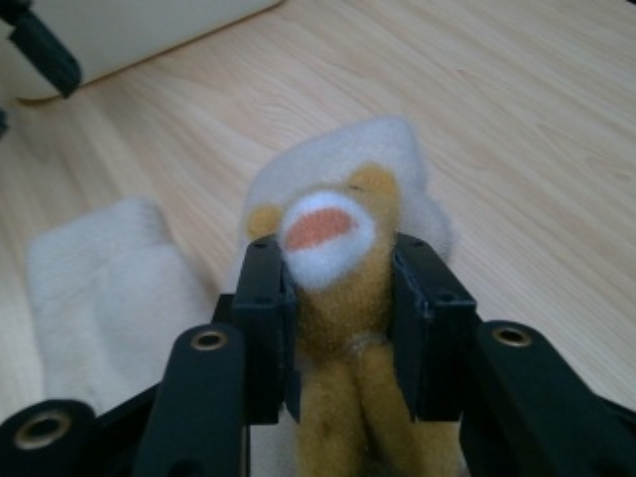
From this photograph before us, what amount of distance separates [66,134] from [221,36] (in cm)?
15.2

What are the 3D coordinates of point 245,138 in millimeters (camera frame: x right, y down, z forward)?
(-51, -70, 301)

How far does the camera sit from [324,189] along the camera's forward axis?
11.6 centimetres

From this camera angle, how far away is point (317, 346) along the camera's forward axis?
96 mm

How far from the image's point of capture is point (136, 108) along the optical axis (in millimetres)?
318

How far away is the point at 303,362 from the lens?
0.097 meters

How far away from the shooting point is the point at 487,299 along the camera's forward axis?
9.23 inches

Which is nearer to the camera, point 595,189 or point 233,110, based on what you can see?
point 595,189

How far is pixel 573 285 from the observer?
239mm

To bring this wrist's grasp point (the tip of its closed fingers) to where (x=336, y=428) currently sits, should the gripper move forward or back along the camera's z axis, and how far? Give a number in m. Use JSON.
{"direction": "back", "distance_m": 0.026}

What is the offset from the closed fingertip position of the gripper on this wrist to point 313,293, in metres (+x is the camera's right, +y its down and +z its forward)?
(-0.005, 0.005, -0.018)

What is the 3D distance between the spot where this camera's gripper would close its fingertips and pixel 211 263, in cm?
14.8

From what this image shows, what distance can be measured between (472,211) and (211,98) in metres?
0.204

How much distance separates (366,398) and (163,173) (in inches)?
9.26

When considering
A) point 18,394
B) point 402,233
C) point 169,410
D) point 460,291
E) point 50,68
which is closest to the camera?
point 169,410

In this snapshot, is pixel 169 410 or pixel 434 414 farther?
pixel 434 414

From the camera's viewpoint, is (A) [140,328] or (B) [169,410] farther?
(A) [140,328]

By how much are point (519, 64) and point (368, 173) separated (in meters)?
0.275

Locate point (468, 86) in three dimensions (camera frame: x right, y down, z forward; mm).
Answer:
(112, -114, 329)

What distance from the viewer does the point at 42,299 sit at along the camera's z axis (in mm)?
233

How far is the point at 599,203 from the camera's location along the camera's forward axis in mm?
269

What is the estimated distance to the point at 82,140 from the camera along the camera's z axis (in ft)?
0.985

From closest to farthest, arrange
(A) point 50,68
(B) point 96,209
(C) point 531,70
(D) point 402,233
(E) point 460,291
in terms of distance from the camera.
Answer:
1. (E) point 460,291
2. (D) point 402,233
3. (A) point 50,68
4. (B) point 96,209
5. (C) point 531,70

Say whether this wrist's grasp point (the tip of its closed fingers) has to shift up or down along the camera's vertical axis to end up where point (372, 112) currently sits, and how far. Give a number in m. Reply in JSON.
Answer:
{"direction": "up", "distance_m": 0.098}

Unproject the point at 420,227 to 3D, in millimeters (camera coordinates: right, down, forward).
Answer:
(31, -3, 135)

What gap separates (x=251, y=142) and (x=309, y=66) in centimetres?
9.2

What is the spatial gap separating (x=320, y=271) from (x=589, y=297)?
0.203 meters
